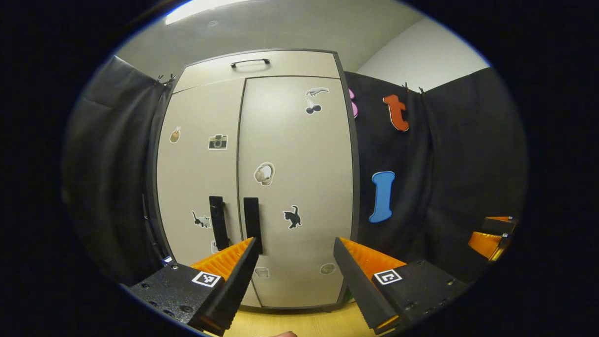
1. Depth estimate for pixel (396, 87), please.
It's about 79.2 cm away.
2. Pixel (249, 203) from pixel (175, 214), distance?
Best guess: 23.5 cm.
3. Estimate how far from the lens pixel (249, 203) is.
Approximately 31.5 cm.
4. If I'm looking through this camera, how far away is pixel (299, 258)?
Pixel (299, 258) sits about 31.9 cm away.
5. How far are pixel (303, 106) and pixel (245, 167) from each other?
I get 21.4 cm.
